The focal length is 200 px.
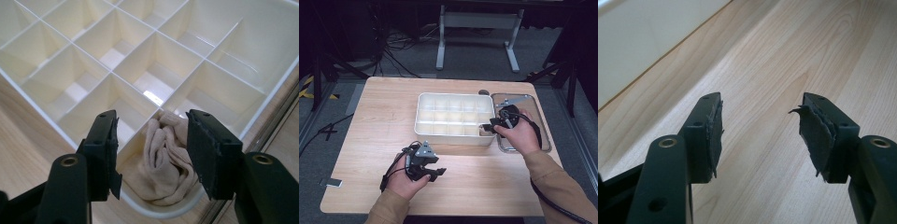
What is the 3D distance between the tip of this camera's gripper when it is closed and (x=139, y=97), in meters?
0.07

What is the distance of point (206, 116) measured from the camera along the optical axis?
0.09 meters

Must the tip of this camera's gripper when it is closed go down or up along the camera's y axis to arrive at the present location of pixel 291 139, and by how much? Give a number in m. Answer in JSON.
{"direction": "down", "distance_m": 0.020}

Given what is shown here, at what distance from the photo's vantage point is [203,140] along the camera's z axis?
0.08 m

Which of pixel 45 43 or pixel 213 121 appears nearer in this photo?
pixel 213 121

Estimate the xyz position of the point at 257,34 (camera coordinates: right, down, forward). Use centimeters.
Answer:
(10.7, -7.7, 20.9)

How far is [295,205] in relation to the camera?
0.05 metres

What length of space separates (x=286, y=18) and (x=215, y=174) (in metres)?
0.18

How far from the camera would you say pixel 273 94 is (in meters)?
0.14

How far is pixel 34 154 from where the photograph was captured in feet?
0.67

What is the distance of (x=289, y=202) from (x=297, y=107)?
200 mm

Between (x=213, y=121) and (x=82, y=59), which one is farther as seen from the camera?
(x=82, y=59)

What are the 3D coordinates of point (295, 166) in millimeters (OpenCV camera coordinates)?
(131, 49, 192)

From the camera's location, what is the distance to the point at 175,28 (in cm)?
23.3

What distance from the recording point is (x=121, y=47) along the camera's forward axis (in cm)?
25.3

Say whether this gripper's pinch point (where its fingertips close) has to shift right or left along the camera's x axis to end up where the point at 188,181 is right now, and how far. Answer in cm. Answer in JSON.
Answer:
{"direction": "right", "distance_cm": 2.6}

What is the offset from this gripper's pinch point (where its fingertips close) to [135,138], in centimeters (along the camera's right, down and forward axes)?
(-1.3, 1.5, 4.9)

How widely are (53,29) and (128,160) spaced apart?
0.16 metres

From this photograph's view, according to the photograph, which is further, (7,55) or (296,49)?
(7,55)

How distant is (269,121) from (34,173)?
9.51 inches

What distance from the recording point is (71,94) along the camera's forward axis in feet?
0.75

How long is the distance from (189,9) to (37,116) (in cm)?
21.1

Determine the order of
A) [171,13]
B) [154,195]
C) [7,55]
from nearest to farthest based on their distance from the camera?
[154,195], [7,55], [171,13]

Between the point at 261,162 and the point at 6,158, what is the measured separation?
23.5cm

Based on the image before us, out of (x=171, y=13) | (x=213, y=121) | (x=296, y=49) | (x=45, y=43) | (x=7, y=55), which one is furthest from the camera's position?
(x=171, y=13)

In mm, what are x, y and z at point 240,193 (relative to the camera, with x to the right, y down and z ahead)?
(30, 27, 70)

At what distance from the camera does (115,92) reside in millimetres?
210
